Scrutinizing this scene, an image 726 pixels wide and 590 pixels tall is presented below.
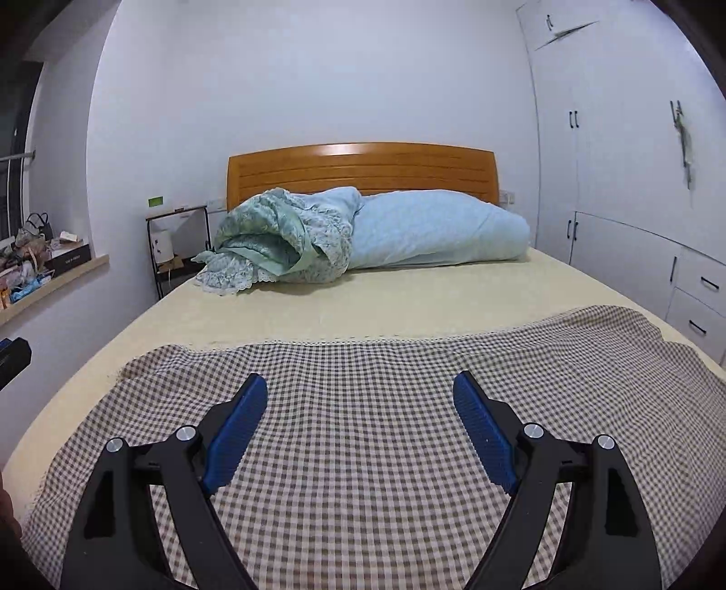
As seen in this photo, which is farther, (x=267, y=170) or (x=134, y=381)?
(x=267, y=170)

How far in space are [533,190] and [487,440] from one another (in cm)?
218.5

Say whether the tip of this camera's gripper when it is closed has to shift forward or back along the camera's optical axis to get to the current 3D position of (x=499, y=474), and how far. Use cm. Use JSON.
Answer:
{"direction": "back", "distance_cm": 6.2}

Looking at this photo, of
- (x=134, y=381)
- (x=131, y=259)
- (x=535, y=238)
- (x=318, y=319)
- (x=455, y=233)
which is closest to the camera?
(x=134, y=381)

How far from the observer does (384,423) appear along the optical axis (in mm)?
353

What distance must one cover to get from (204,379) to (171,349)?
0.136m

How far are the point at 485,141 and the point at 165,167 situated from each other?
2.135 m

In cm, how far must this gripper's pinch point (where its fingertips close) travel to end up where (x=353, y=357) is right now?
38.8

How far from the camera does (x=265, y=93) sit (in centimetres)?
130.4

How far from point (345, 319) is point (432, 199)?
0.744 metres

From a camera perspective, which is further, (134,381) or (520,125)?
(520,125)

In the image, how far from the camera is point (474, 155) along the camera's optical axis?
59.88 inches

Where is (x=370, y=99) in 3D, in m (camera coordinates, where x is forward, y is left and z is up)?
(1.392, -0.055, 1.232)

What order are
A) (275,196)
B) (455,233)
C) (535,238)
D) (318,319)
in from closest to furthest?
(318,319), (275,196), (455,233), (535,238)

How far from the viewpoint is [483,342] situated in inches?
20.94

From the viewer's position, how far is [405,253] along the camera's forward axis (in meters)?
1.004

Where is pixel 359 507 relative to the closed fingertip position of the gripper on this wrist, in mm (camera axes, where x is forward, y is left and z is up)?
(104, 3, -178)

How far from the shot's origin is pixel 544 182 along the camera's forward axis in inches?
62.63

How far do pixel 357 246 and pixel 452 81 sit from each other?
1.452 metres

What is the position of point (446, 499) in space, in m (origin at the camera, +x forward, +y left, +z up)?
(0.235, -0.091, -0.213)

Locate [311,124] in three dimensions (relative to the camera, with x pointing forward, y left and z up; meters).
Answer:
(1.423, 0.297, 1.061)

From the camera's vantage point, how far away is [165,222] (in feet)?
4.352

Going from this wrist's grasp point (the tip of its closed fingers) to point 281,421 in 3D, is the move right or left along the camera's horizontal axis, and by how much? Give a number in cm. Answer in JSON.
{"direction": "left", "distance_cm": 11.3}

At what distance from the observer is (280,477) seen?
266 millimetres

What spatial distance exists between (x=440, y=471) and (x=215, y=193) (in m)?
1.812

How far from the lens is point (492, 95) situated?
4.580 feet

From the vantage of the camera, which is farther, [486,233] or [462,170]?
[462,170]
